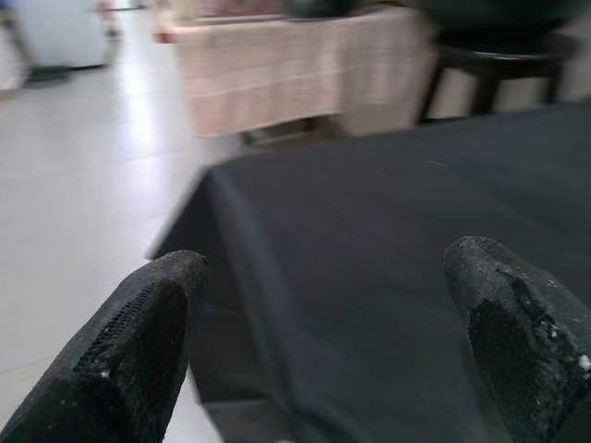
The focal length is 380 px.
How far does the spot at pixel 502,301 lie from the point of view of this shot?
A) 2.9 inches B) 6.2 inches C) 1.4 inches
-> A
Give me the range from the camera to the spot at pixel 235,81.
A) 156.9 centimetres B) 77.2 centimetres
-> B
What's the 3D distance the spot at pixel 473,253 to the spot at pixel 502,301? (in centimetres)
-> 1.8 centimetres.
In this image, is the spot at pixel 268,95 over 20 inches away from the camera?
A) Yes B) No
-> A
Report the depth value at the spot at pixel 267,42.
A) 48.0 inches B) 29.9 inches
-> B
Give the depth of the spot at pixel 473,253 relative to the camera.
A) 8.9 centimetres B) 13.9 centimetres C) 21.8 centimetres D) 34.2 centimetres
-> A
